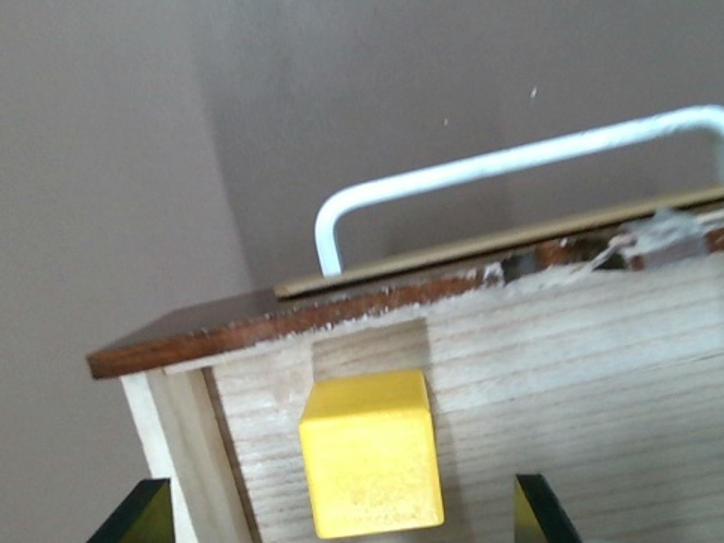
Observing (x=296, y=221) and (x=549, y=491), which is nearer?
(x=549, y=491)

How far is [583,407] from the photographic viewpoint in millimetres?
260

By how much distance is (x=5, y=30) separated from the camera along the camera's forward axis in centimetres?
34.0

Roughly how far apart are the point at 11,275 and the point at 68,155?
0.280 feet

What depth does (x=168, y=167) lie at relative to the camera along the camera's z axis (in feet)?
1.159

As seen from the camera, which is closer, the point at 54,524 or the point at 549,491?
the point at 549,491

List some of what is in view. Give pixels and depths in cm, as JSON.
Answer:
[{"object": "white handle", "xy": [526, 155], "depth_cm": 21.1}, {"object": "block", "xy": [370, 455], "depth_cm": 21.4}]

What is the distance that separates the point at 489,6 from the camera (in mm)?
327

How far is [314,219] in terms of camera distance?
0.357 metres

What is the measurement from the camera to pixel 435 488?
21.5 cm

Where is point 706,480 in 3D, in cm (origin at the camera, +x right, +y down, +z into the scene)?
(16.2, 9.9, 26.5)

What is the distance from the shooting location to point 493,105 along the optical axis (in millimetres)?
339

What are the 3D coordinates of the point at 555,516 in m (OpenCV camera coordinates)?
(0.042, 0.053, 0.123)

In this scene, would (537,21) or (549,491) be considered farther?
(537,21)

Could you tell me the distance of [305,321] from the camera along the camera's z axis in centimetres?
18.7

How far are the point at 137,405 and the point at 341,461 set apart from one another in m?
0.077

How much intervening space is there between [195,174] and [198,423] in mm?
166

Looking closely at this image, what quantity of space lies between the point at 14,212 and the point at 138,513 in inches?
11.72
